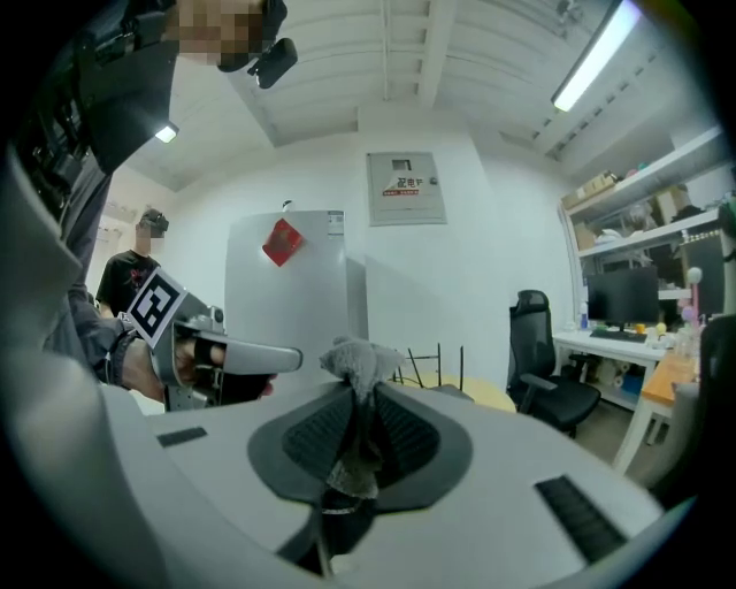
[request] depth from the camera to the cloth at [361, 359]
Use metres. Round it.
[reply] 0.10 m
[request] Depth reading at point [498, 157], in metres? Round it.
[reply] 1.21 m
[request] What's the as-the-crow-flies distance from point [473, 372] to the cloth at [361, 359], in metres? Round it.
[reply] 1.15 m
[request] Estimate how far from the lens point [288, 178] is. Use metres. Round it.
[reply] 1.28 m
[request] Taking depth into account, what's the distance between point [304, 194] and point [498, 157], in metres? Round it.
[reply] 1.90 m
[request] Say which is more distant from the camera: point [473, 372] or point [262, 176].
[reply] Point [262, 176]
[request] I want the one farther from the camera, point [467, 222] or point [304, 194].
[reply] Point [304, 194]
